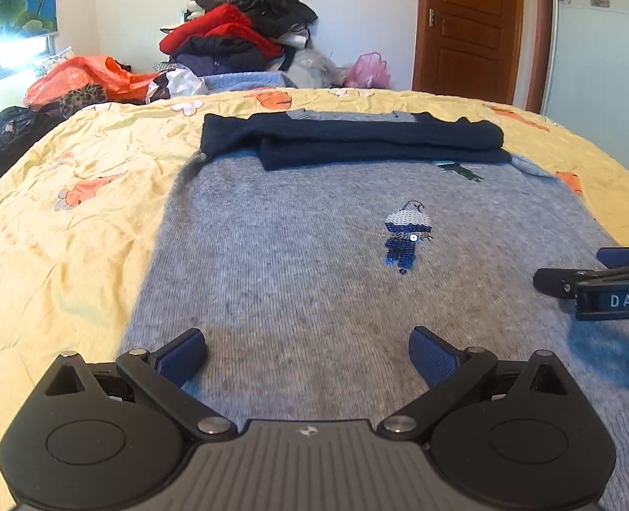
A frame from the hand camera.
How much distance lies between the sequin bird at (407, 237) and the grey sweater at (312, 271), point to point? Roughly is fine. Tell me briefly.

About 7 centimeters, straight-line.

What's the length of the vector from the yellow bedspread at (71, 237) to pixel (394, 324)? Roughly is fine. Tell me briefly.

Close to 25 centimeters.

which one is more distant the sequin bird at (407, 237) or pixel (292, 360)
Tell me briefly.

It would be the sequin bird at (407, 237).

How far does pixel (492, 281) sit from pixel (333, 235)? Roughly is fine. Tell me briefly.

11 centimeters or so.

How much distance lies between pixel (65, 184) and pixel (230, 71), point to point? Roughly is fine. Tell me briefly.

Close to 144 centimeters.

Which object lies further away from the lens, the grey sweater at (312, 271) or pixel (300, 134)? Tell me briefly.

Pixel (300, 134) lies farther out.

